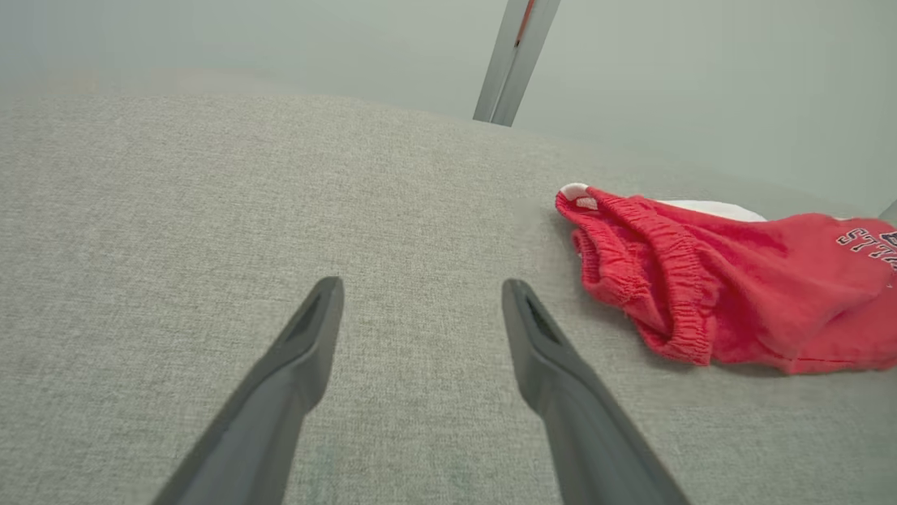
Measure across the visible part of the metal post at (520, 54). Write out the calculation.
Actual size ≈ 7.6 cm
Opposite edges: (494, 46), (536, 60)
Apparent size = √((536 − 494)² + (60 − 46)²) = 44 px
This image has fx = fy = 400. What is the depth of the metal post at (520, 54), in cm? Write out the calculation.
Distance = focal length × actual size ÷ apparent size = 400 × 7.6 ÷ 44 = 69.1 cm
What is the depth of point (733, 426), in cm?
18.8
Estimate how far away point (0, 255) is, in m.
0.178
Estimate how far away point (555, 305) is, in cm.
21.9
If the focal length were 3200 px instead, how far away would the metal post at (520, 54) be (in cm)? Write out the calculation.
Distance = focal length × actual size ÷ apparent size = 3200 × 7.6 ÷ 44 = 552.7 cm
